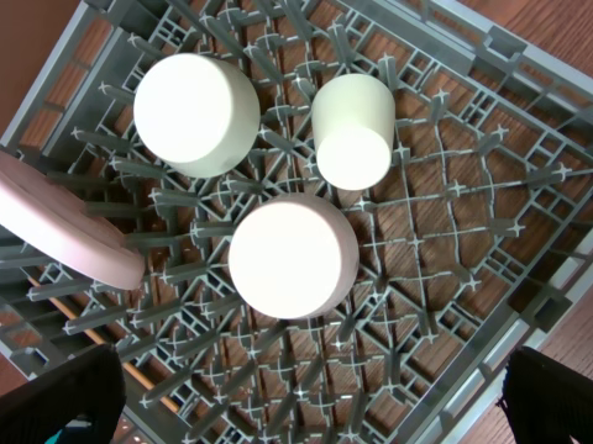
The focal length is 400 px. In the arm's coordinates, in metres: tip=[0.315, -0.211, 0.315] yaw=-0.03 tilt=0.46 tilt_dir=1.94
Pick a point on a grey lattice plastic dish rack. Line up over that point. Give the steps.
Grey lattice plastic dish rack: at (397, 365)
Where the gripper would land: (374, 255)
Gap right in the image: about 0.023 m
Gap up in the image: about -0.102 m
Image right, in the arm's axes = (cos(yaw), sin(yaw)) = (cos(-0.03), sin(-0.03)) = (1.000, -0.030)
Image up, in the arm's axes = (-sin(yaw), cos(yaw)) = (0.030, 1.000)
Move = gap right * image right + gap up * image up = 0.023 * (1.000, -0.030) + (-0.102) * (0.030, 1.000) = (0.020, -0.103) m
Target = tip + move = (0.315, -0.211) + (0.020, -0.103) = (0.335, -0.314) m
Length of the move = sqrt(0.020^2 + (-0.103)^2) = 0.105 m
Lined up before moving (within 0.02 m)? 0.105 >= 0.02, so no
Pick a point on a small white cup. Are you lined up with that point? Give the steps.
Small white cup: at (197, 111)
Where the gripper would land: (374, 255)
Gap right in the image: about -0.153 m
Gap up in the image: about 0.130 m
Image right, in the arm's axes = (cos(yaw), sin(yaw)) = (cos(-0.03), sin(-0.03)) = (1.000, -0.030)
Image up, in the arm's axes = (-sin(yaw), cos(yaw)) = (0.030, 1.000)
Move = gap right * image right + gap up * image up = -0.153 * (1.000, -0.030) + 0.130 * (0.030, 1.000) = (-0.149, 0.135) m
Target = tip + move = (0.315, -0.211) + (-0.149, 0.135) = (0.166, -0.076) m
Length of the move = sqrt((-0.149)^2 + 0.135^2) = 0.201 m
Lined up (within 0.02 m)? 0.201 >= 0.02, so no
